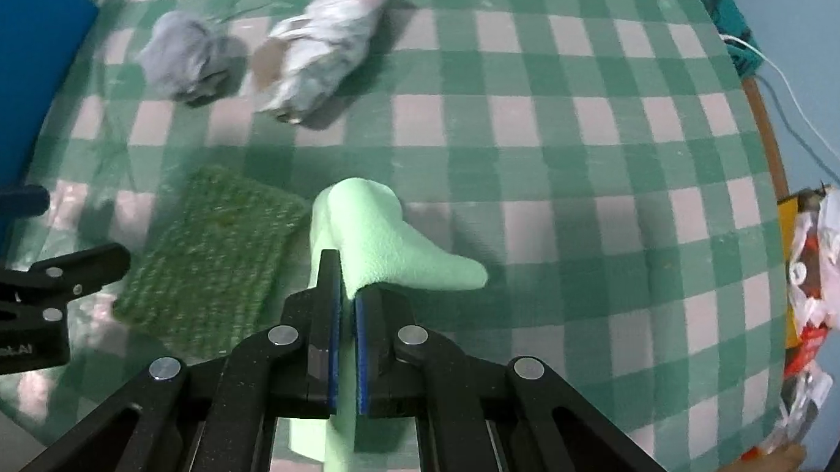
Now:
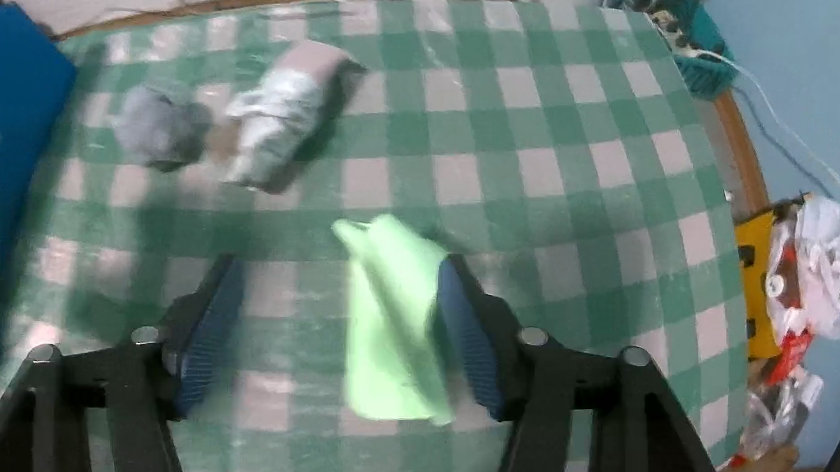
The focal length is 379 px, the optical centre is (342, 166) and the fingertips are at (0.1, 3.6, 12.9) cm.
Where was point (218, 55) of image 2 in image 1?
out of view
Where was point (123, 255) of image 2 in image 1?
[142, 198]
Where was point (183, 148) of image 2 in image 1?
[215, 80]
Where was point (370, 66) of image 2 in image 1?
[419, 4]
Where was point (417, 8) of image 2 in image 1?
out of view
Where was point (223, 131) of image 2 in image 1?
[265, 56]
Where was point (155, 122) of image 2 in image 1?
[186, 48]
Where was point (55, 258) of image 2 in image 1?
[65, 203]
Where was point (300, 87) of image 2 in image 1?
[349, 13]
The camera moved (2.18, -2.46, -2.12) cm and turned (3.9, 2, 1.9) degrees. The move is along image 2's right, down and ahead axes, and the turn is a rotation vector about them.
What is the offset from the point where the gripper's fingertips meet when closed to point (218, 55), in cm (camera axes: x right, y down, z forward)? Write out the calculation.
Match in image 1: out of view, so can't triangulate
Depth by eye ≈ 29.5 cm
Right of the camera ≈ -10.4 cm
Down from the camera ≈ -9.3 cm
From the fingertips = (right, down, depth) - fingertips = (-10.4, -9.3, 29.5) - (0.1, 3.6, 12.9) = (-10.5, -12.9, 16.6) cm
Between the fingers? no
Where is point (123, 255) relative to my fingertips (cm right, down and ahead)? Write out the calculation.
Match in image 1: (142, 198)
Lens distortion: too large to triangulate
Depth by eye ≈ 23.1 cm
Right of the camera ≈ -15.5 cm
Down from the camera ≈ 6.3 cm
From the fingertips = (right, down, depth) - fingertips = (-15.5, 6.3, 23.1) - (0.1, 3.6, 12.9) = (-15.6, 2.7, 10.2) cm
Between the fingers? no
